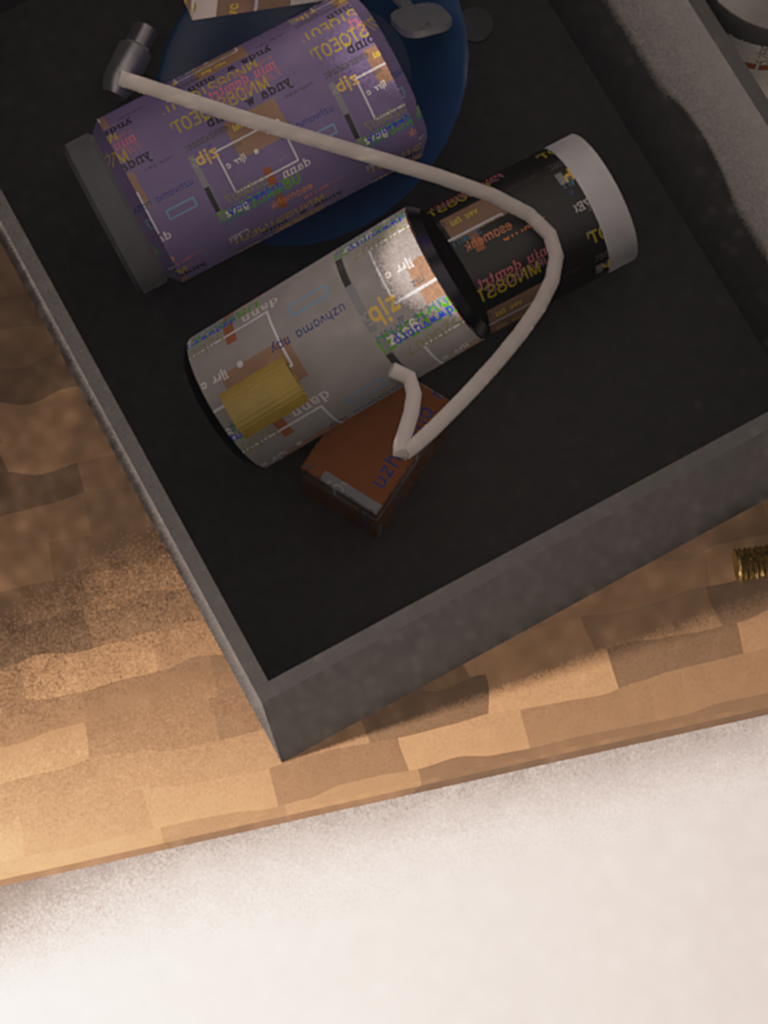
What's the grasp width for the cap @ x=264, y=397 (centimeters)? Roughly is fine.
2 centimeters.
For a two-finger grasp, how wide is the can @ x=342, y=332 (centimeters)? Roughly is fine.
7 centimeters.
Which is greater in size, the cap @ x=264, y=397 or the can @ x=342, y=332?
The can.
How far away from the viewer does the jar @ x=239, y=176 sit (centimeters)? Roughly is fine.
101 centimeters.
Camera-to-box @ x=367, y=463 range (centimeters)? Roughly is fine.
103 centimeters.
